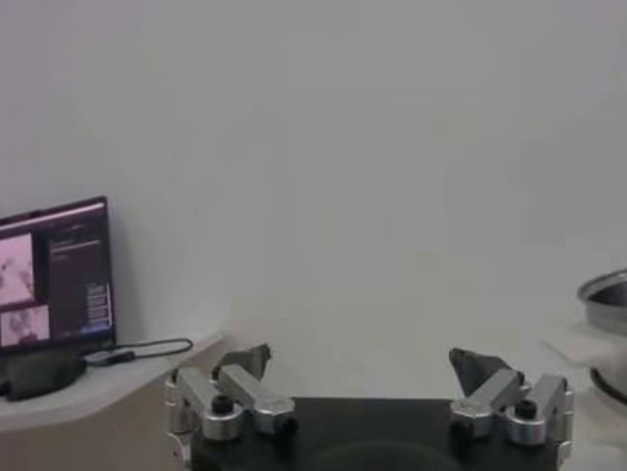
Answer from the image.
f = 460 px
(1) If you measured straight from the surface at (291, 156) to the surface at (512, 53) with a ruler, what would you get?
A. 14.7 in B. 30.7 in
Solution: A
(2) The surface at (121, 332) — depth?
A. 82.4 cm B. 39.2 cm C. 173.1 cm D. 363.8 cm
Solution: A
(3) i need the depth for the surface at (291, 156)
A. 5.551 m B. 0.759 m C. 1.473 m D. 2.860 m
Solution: B
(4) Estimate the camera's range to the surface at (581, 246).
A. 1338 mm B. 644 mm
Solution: B
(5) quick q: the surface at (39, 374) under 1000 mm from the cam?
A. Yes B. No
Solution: A
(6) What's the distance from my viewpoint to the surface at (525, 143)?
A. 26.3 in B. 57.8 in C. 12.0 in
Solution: A
